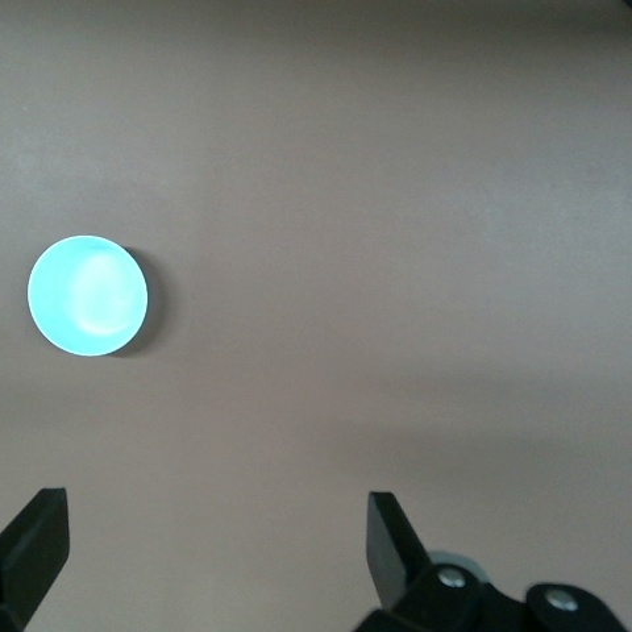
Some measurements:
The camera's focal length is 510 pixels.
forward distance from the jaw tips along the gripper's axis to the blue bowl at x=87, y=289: 38.3 cm
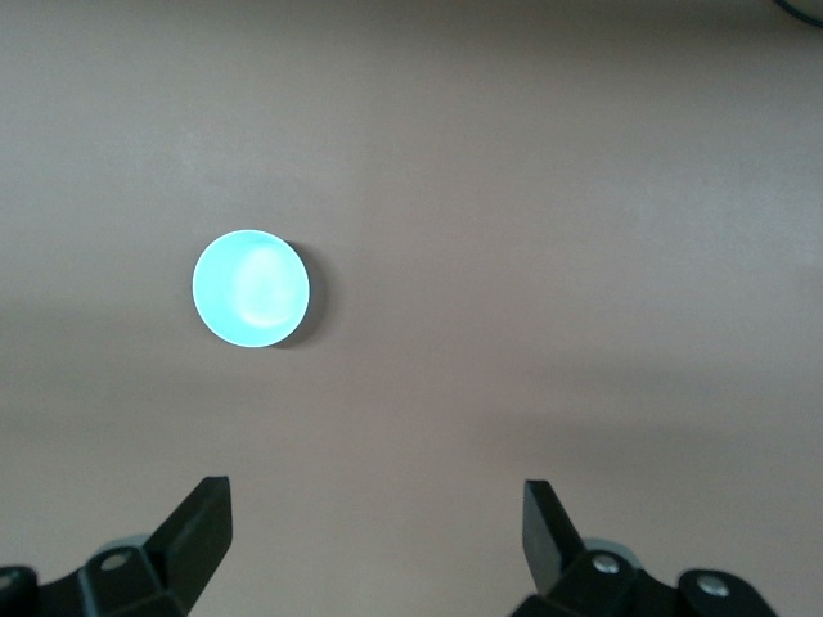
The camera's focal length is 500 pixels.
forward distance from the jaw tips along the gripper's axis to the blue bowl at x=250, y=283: 38.3 cm
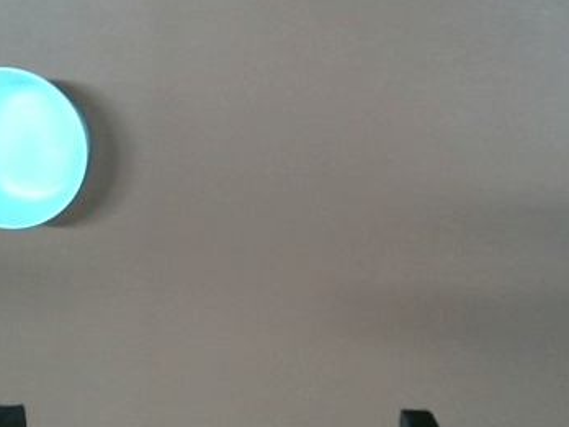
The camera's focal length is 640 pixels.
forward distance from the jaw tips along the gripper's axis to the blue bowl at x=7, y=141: 34.8 cm
